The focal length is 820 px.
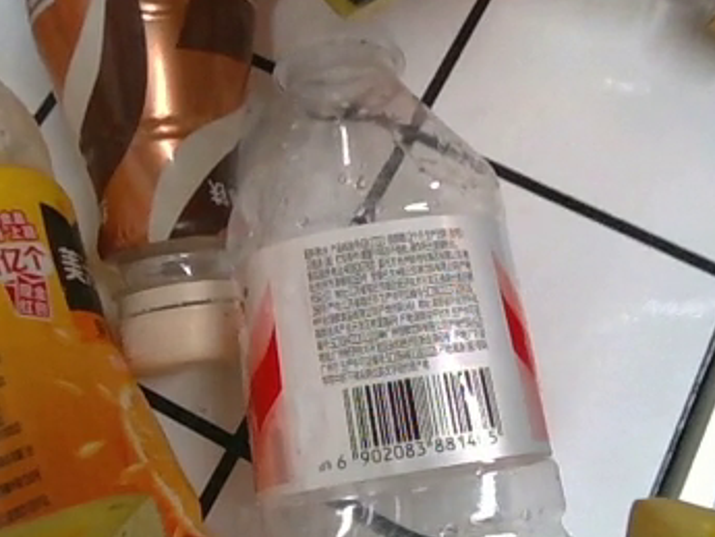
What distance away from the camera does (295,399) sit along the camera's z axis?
0.16 metres

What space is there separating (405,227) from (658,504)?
3.33 inches

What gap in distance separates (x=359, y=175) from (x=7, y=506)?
91 millimetres

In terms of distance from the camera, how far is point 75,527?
0.08 metres

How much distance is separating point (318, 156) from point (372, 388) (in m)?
0.05

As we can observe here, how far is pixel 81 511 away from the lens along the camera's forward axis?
0.09m

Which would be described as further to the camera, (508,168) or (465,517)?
(508,168)

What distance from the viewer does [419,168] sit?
170 millimetres

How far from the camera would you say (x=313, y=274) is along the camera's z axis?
16.0 centimetres

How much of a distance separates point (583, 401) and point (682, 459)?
2.8 centimetres

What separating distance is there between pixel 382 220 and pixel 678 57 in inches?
5.14

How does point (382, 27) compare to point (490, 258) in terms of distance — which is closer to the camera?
point (490, 258)

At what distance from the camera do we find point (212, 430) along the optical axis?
213 mm

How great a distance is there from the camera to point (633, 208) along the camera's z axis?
226 mm

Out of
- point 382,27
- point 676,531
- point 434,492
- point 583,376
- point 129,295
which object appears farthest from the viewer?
point 382,27

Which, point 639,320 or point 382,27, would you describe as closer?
point 639,320

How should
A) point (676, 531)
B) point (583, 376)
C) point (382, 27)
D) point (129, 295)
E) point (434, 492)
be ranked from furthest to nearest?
1. point (382, 27)
2. point (583, 376)
3. point (129, 295)
4. point (434, 492)
5. point (676, 531)

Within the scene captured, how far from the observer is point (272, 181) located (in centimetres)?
17.4

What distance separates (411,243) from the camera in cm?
16.0

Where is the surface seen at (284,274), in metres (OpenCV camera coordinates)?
(-0.014, 0.001, 0.162)

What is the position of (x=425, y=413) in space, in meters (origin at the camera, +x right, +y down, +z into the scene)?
(0.013, 0.026, 0.151)

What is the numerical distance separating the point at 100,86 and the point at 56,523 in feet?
0.43

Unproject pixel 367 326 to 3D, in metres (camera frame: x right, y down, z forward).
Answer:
(0.002, 0.011, 0.155)
